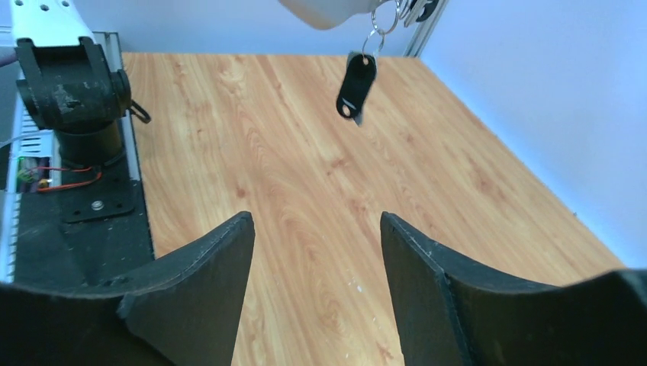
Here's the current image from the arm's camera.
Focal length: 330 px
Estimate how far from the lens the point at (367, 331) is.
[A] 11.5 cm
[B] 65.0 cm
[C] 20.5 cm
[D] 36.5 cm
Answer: [D]
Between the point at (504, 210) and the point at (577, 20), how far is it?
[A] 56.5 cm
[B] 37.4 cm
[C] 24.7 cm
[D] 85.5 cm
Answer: [B]
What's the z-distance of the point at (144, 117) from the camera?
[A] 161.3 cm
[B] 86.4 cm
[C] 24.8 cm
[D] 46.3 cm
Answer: [D]
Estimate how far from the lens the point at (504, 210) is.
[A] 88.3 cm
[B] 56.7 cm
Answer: [B]
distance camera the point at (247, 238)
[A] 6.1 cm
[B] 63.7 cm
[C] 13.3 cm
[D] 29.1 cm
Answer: [C]
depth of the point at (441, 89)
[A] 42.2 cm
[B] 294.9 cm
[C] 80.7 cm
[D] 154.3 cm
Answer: [C]
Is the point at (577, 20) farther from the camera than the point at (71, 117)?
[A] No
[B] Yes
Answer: [B]
